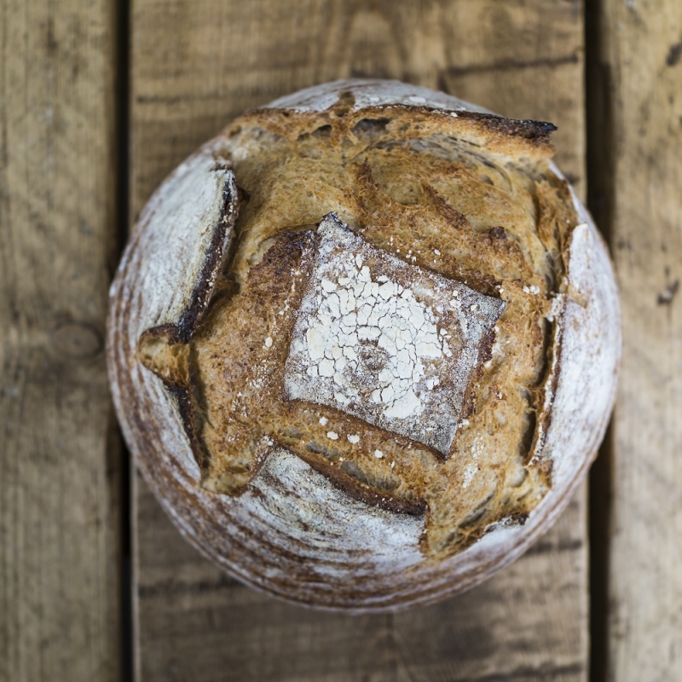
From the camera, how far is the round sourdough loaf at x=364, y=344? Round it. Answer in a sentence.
The camera is separated from the round sourdough loaf at x=364, y=344 by 0.38 m.
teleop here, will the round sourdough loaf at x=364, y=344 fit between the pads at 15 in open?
Yes.
